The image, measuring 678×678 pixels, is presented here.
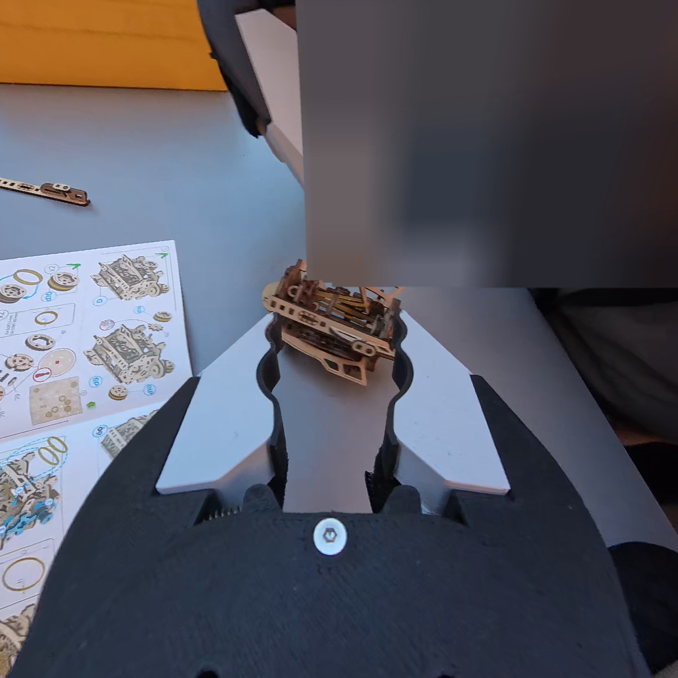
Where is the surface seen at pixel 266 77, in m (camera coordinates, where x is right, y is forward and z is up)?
(-0.034, 0.132, 0.121)

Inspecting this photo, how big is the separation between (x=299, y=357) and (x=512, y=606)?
20.5 cm

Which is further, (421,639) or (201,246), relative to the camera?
(201,246)

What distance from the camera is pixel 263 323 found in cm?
12.0

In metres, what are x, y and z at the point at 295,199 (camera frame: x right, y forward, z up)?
(-0.049, 0.316, 0.155)

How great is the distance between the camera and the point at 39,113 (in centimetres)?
30.8

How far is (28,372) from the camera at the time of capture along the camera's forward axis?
0.196 metres

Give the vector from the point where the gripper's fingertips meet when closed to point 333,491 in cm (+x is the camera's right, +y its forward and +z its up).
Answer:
(-0.4, 4.8, -12.1)

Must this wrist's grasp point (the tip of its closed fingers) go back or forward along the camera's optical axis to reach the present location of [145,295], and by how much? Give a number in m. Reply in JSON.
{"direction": "forward", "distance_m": 0.084}

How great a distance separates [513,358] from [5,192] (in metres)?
0.495

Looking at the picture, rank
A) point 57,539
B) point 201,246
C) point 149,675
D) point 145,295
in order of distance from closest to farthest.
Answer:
point 149,675 → point 57,539 → point 145,295 → point 201,246

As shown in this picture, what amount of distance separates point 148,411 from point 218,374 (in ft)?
0.489

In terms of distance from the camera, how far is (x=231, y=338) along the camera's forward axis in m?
0.235

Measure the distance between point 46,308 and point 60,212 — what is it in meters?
0.104

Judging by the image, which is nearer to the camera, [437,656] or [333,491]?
[437,656]

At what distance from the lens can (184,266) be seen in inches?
10.13

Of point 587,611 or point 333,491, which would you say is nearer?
point 587,611

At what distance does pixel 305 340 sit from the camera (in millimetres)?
190

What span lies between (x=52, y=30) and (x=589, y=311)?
0.594 metres

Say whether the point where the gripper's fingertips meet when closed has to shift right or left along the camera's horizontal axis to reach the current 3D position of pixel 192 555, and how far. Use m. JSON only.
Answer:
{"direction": "left", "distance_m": 0.024}

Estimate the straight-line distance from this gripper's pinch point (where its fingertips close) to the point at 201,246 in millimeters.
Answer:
190

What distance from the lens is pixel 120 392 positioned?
202mm

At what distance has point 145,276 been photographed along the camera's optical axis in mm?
246

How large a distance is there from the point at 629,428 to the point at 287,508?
339 mm

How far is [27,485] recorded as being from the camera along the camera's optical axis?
0.558 ft

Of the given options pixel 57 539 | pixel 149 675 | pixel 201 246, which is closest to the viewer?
pixel 149 675

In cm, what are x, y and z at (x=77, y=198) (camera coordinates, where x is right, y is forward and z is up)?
(-24.2, 26.3, 13.0)
